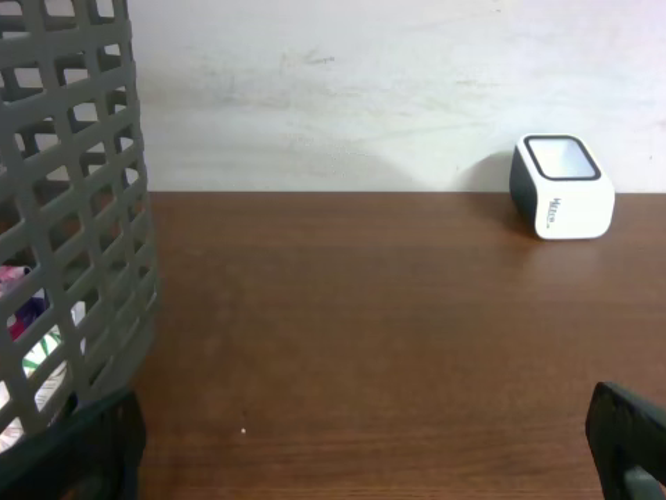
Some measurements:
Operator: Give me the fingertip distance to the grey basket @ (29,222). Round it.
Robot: 18 cm
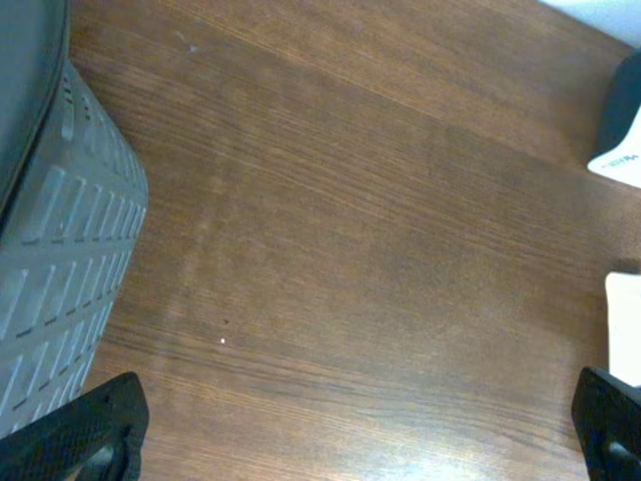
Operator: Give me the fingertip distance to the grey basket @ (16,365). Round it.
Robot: 15 cm
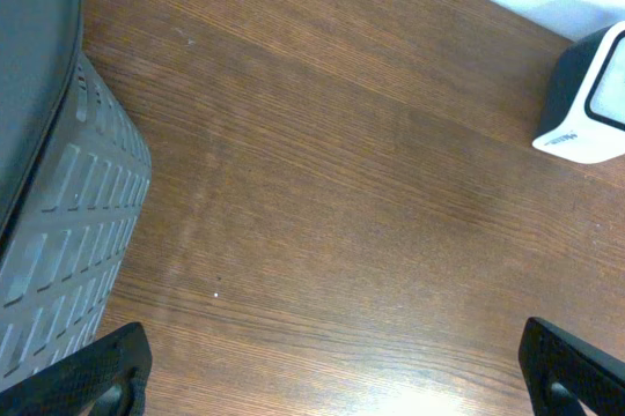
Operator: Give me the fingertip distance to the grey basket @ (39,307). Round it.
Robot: 15 cm
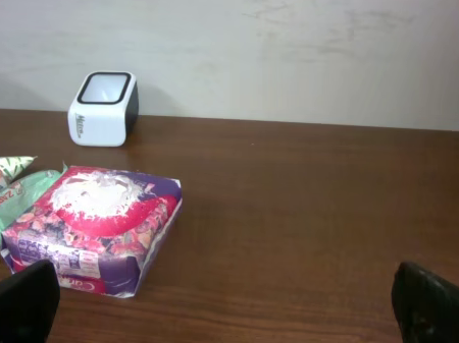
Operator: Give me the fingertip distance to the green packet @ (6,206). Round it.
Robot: 32 cm
